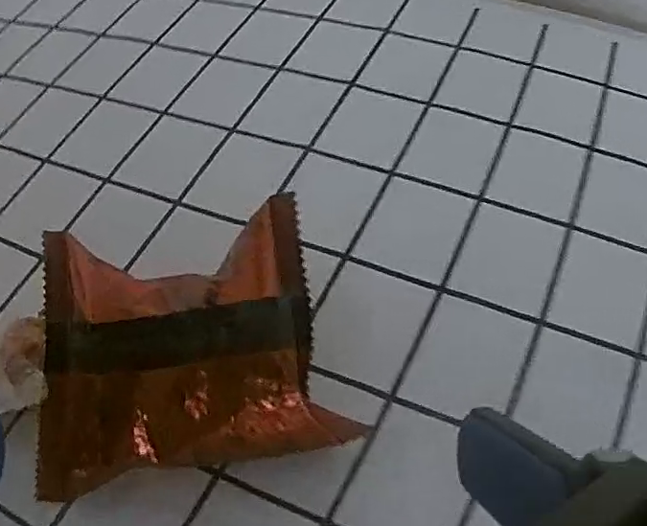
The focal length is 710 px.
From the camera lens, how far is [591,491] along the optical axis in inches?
3.18

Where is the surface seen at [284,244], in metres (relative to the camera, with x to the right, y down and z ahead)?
(-0.011, -0.005, 0.209)

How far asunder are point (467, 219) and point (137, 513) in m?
0.159

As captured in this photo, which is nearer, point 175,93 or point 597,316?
point 597,316

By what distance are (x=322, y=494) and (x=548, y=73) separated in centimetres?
22.2

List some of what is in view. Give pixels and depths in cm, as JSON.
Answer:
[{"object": "pastry", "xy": [20, 353], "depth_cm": 20.9}]

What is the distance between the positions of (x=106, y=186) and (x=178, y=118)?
49 mm

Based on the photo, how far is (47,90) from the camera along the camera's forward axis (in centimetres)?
34.3

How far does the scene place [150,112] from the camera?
325 millimetres

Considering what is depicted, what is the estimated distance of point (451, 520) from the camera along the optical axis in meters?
0.201

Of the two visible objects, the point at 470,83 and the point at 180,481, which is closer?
the point at 180,481

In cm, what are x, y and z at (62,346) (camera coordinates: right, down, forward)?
(-7.6, 2.5, 19.9)

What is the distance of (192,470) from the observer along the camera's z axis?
0.216 m

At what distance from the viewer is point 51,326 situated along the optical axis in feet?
0.669

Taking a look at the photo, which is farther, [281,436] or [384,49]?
[384,49]

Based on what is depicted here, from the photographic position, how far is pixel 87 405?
195 millimetres

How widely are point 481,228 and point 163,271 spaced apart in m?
0.122

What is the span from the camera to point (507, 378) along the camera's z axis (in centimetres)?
22.8
